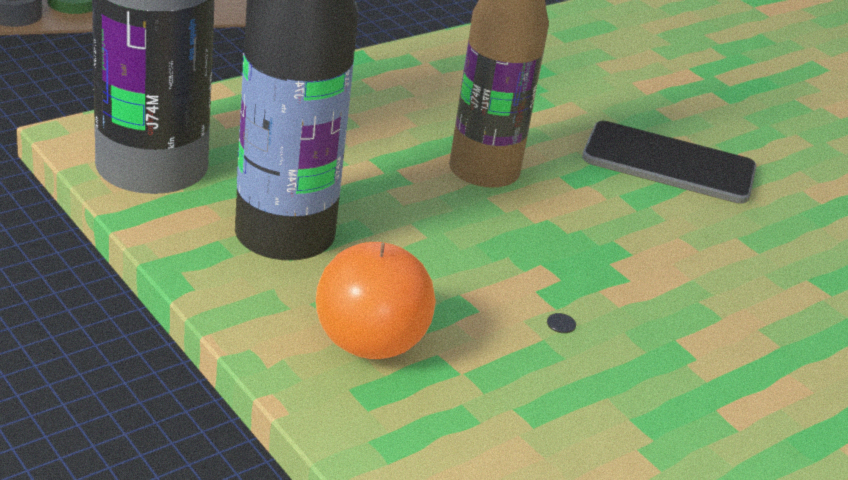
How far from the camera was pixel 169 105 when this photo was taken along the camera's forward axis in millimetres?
1019

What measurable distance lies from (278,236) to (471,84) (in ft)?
0.671

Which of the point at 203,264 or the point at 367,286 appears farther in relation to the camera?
the point at 203,264

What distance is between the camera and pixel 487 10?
3.445ft

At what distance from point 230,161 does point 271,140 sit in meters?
0.164

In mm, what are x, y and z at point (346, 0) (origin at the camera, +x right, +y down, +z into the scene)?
(-52, -159, 918)

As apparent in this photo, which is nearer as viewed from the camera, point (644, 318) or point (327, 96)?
point (327, 96)

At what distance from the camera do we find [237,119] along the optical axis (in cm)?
116.4

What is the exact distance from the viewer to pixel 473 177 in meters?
1.123

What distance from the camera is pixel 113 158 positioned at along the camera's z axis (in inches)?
41.29

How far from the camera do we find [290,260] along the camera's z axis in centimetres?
101.2

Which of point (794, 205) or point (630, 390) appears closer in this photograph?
point (630, 390)

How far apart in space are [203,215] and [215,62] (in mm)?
1731

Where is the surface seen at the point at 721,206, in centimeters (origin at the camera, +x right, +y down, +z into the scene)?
(24.7, -2.8, 114.5)

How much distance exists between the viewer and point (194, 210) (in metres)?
1.049

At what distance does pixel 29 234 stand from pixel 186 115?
1.253 m

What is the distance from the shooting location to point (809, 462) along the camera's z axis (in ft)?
2.960
